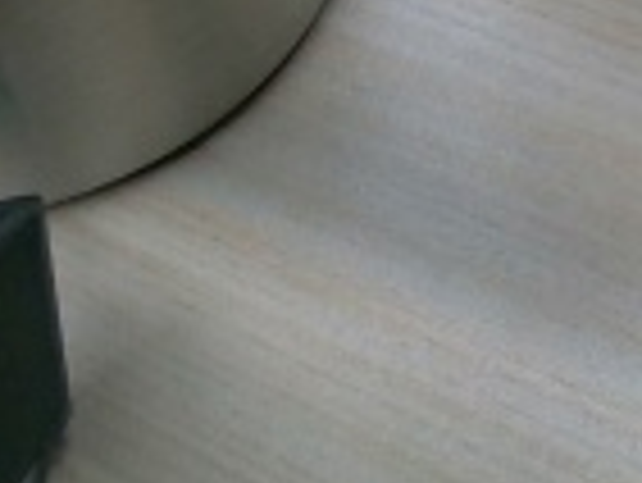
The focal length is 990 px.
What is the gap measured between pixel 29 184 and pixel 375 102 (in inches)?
1.48

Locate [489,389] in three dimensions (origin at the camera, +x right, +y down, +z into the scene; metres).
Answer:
(0.017, 0.014, 0.097)

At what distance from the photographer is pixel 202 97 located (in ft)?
0.34

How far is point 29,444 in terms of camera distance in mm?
84

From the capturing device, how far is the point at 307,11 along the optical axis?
0.11 meters

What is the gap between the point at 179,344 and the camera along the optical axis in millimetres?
103

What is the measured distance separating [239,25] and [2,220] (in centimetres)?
3.4

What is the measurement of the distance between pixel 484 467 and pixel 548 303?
0.058 feet

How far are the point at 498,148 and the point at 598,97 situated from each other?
1.3cm

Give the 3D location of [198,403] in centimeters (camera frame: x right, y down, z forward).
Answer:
(-1.2, 1.6, 10.0)

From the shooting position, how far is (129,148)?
10.5cm

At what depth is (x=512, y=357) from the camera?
3.85 inches

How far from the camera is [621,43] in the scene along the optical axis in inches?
4.38

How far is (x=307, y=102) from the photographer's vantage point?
11.3cm

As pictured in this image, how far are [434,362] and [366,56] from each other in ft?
0.12

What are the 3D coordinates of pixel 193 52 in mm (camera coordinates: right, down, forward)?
(-12, -19, 99)

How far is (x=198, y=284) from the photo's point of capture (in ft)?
0.35

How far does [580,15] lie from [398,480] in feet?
0.19
